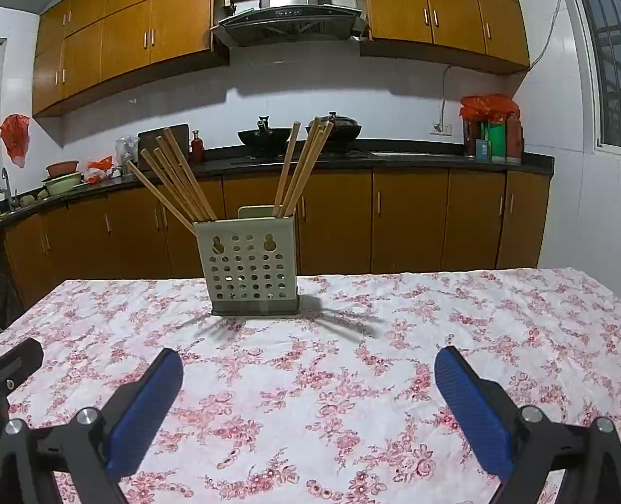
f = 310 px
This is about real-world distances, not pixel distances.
A straight line from pixel <425, 27> to pixel <209, 114> would be 151cm long.
Relative to the camera, pixel <315, 153> sits at a depth of 32cm.
The camera sees pixel <166, 339> at a depth of 37cm.
From the viewpoint of this photo, pixel <209, 114> is 189cm away.
